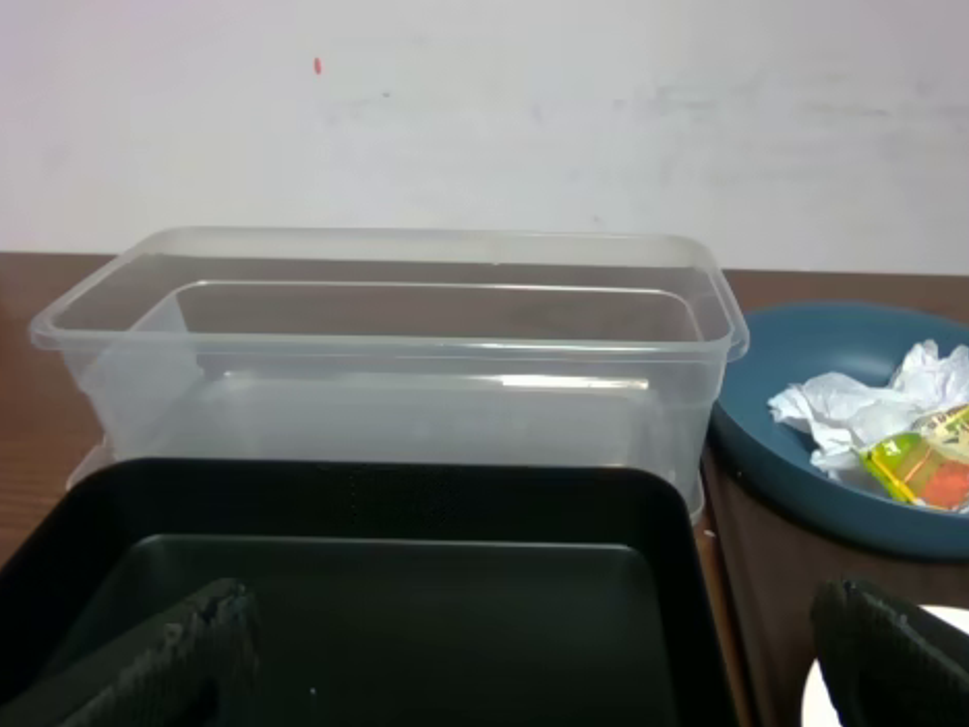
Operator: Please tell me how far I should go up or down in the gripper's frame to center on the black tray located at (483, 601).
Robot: It's 14.7cm down in the gripper's frame.
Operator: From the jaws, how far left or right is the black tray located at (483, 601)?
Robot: Something like 2.1cm left.
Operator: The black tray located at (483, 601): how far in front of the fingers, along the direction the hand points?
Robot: Something like 15.0cm.
